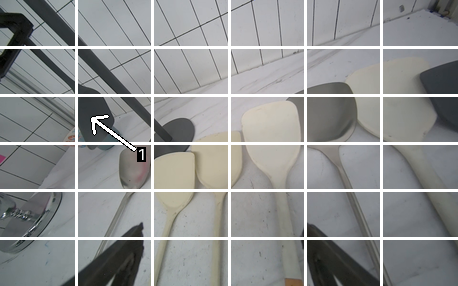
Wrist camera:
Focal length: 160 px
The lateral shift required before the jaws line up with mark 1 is 22.9 centimeters left.
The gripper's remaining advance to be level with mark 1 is 20.4 centimeters.
